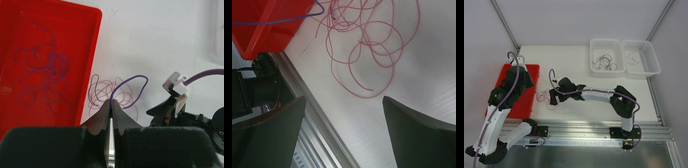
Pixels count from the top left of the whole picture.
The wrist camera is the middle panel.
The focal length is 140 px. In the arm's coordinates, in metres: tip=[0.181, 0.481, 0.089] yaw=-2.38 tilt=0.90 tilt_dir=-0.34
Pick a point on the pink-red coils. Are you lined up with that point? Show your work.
Pink-red coils: at (372, 45)
Where the gripper would land if lowered straight down: (368, 91)
Gap right in the image ≈ 0.007 m
Gap up in the image ≈ 0.068 m
Image right, in the arm's axes = (cos(yaw), sin(yaw)) = (cos(-2.38), sin(-2.38)) = (-0.724, -0.690)
Image up, in the arm's axes = (-sin(yaw), cos(yaw)) = (0.690, -0.724)
Move = gap right * image right + gap up * image up = 0.007 * (-0.724, -0.690) + 0.068 * (0.690, -0.724) = (0.042, -0.054) m
Goal = tip + move = (0.181, 0.481) + (0.042, -0.054) = (0.223, 0.427) m
Distance to move = sqrt(0.042^2 + (-0.054)^2) = 0.068 m
Lined up (within 0.02 m)? 0.068 >= 0.02, so no
